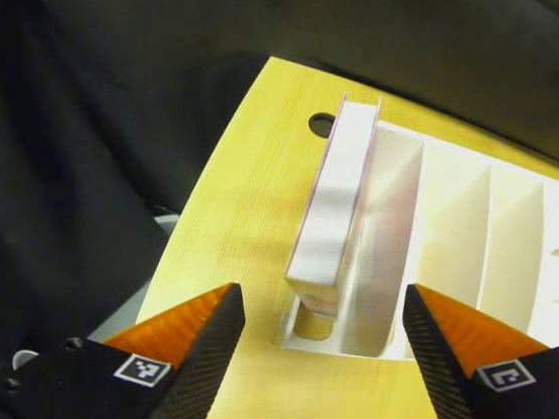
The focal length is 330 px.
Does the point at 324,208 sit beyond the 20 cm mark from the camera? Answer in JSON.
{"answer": false}
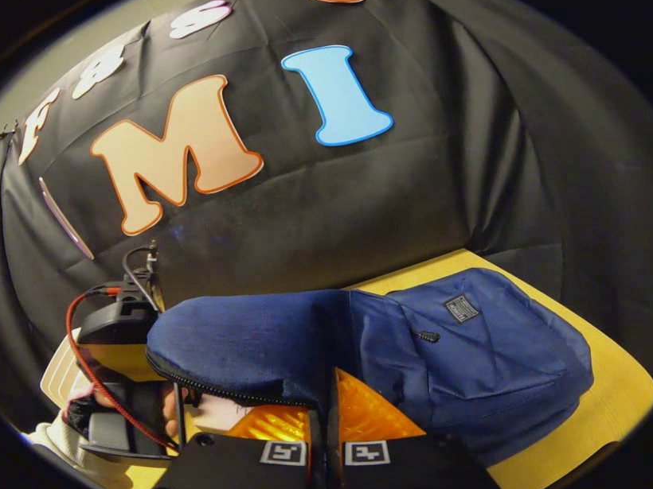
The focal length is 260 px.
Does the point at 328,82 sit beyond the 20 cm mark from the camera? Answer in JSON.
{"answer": true}
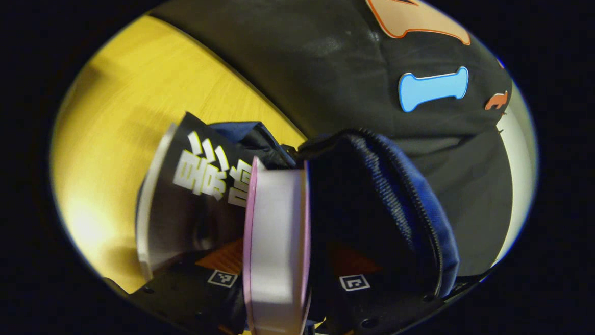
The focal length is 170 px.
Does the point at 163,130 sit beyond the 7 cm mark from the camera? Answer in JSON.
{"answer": true}
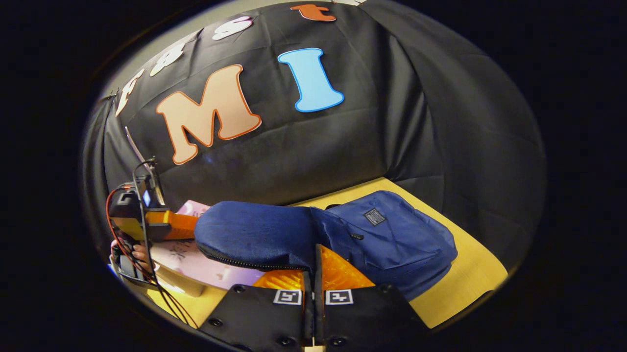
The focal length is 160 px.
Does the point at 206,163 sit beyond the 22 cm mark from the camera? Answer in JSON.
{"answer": true}
